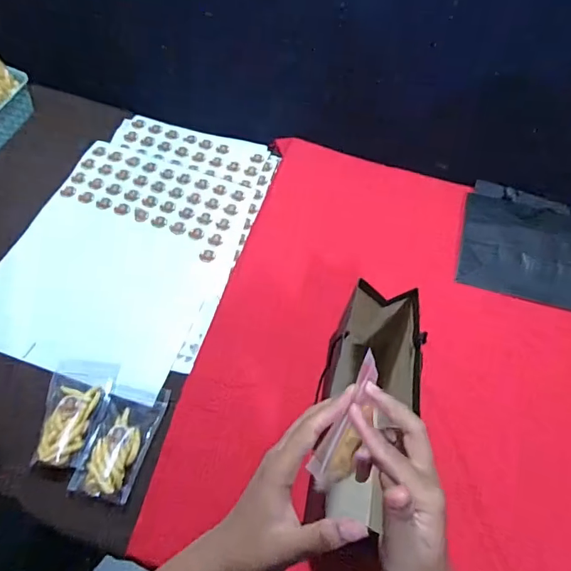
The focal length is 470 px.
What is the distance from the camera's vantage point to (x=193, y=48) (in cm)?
105.4

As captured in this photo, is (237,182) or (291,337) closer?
(291,337)

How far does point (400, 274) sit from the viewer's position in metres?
0.855

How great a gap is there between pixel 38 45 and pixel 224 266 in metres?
0.616

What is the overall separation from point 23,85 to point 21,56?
0.054 m

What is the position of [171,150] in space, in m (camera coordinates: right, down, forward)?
(-0.247, -0.291, 1.010)

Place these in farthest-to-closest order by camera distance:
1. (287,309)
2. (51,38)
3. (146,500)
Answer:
(51,38)
(287,309)
(146,500)

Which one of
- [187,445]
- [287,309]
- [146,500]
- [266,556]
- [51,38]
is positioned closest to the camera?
[266,556]

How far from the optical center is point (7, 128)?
0.963 meters

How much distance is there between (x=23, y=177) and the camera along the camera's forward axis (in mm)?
1015

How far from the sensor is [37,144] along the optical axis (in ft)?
3.330

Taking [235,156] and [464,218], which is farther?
[235,156]

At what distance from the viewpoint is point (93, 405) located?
0.694m

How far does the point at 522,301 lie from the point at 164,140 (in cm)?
79.8

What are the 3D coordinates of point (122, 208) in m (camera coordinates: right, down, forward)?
(-0.323, -0.153, 0.918)

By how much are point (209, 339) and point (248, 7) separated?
0.747 meters

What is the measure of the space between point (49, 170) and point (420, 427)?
3.310 ft

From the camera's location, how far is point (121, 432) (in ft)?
2.221

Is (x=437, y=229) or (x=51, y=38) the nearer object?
(x=437, y=229)

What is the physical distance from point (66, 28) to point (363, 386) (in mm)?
1009

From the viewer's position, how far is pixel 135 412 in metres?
0.710

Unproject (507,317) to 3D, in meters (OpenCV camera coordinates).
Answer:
(0.400, 0.057, 0.853)

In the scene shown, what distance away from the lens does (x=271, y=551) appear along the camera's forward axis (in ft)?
1.021
